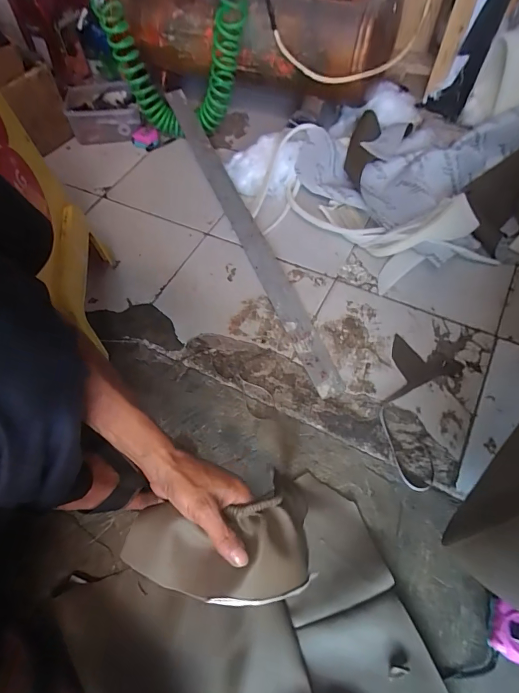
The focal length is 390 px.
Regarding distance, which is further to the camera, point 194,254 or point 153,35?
point 153,35

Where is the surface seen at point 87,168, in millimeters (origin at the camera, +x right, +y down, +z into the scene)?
(-467, -475, 1034)

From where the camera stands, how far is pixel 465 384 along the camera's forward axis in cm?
66.1

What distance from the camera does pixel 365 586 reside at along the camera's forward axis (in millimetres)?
493

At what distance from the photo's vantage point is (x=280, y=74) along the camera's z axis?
2.950 feet

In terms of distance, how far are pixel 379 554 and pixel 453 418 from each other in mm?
246

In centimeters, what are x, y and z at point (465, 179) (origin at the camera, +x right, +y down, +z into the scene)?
(43.2, -35.0, 88.2)

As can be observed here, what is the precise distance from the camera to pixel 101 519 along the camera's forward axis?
0.54 meters

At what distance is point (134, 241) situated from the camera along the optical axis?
2.790ft

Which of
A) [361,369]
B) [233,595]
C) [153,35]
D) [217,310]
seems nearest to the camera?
[233,595]

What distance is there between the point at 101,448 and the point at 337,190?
2.276ft

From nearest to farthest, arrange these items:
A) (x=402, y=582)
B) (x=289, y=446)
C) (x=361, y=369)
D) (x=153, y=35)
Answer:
(x=402, y=582)
(x=289, y=446)
(x=361, y=369)
(x=153, y=35)

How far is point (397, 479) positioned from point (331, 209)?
589 millimetres

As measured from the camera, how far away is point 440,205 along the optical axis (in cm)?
75.2

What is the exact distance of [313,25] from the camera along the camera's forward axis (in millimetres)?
795

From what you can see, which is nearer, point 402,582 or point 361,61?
point 402,582

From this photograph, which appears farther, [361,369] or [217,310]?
[217,310]

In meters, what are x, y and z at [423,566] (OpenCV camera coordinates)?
(0.220, 0.300, 0.525)

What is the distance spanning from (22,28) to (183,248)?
2.767 ft

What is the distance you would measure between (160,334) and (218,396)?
0.17 meters

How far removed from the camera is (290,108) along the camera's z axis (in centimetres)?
99.3

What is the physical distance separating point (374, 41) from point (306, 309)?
23.68 inches

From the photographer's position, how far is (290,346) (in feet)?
2.27
